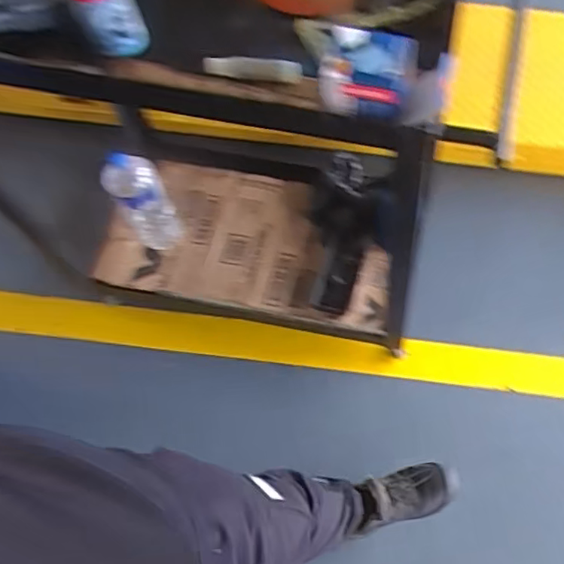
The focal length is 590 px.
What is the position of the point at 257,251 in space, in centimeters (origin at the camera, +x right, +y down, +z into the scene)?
(-5.1, -7.4, 151.0)

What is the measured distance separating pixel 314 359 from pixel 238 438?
0.271m

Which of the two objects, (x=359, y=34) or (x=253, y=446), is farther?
(x=253, y=446)

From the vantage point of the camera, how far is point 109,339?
1.634 metres

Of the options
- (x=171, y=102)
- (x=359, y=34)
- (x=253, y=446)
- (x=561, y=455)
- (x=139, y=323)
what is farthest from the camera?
(x=139, y=323)

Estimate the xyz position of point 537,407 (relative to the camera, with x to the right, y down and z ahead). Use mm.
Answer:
(615, 304, 1327)

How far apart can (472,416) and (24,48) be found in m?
1.129

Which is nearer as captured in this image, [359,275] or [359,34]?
[359,34]

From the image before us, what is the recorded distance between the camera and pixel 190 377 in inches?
60.74

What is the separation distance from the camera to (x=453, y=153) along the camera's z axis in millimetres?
1561

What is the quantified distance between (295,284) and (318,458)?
0.433 metres

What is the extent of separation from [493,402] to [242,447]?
62.8cm

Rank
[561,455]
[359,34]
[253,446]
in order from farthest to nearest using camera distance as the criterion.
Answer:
[253,446], [561,455], [359,34]

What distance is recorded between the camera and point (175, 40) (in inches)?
37.21

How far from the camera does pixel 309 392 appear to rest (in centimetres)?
146.2

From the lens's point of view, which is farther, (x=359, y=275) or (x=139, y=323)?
(x=139, y=323)

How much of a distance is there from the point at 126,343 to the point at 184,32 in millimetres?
904

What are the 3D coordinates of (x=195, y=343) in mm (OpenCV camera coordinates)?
(-211, 162, 1561)

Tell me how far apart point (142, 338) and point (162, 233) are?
0.284m

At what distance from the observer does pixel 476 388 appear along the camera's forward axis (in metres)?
1.368

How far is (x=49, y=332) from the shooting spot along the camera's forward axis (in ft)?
5.510

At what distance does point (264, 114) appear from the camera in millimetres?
742

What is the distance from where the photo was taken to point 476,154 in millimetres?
1549
